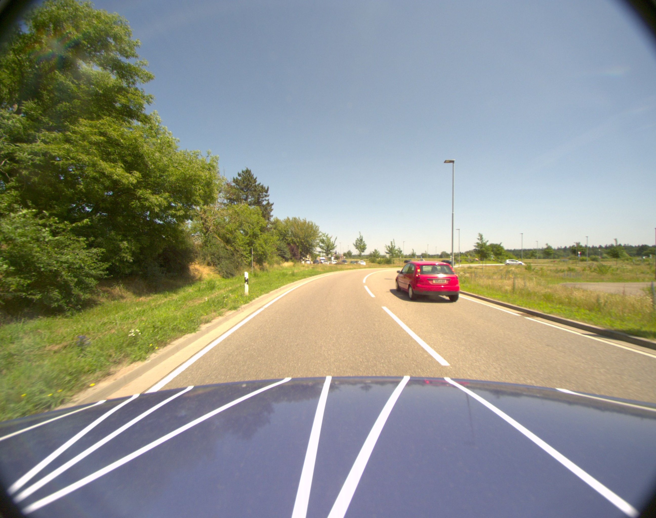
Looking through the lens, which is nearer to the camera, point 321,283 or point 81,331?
point 81,331

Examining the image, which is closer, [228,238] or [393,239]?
[228,238]

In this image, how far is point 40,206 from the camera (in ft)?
28.4

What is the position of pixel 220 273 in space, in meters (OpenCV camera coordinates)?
(-8.16, 0.86, 17.22)

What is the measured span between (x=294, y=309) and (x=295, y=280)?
8.44m

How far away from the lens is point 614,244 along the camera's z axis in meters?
44.8

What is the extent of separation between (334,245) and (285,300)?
28624mm

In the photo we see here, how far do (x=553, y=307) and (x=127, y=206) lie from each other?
16424mm

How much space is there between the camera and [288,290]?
495 inches

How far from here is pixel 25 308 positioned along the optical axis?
6353 millimetres

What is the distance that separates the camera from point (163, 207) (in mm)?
8651

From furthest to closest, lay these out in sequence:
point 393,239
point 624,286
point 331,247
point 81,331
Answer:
point 393,239 > point 331,247 > point 624,286 > point 81,331

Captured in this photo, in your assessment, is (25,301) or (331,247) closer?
(25,301)

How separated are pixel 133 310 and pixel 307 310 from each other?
243 inches

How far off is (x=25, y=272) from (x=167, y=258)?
6470 millimetres

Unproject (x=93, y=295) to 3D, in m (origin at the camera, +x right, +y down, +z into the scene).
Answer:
(-8.59, 1.24, 8.40)

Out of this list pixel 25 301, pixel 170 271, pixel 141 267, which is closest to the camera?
pixel 25 301

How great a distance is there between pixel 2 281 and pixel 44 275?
654mm

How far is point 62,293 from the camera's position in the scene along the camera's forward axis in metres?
6.56

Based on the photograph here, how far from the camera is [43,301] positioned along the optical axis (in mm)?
6184

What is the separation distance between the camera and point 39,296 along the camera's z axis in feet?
21.2

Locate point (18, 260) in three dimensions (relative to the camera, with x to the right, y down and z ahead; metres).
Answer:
(-7.76, -0.02, 5.75)

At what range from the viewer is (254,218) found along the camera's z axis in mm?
24375
